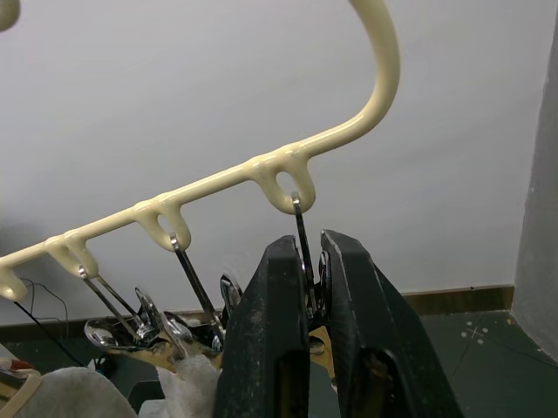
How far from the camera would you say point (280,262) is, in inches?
3.1
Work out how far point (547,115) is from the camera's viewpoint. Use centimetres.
68.0
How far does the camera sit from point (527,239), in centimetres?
81.4
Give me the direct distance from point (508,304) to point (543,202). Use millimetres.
402
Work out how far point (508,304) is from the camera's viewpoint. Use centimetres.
99.2
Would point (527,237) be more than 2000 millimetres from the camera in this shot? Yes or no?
No
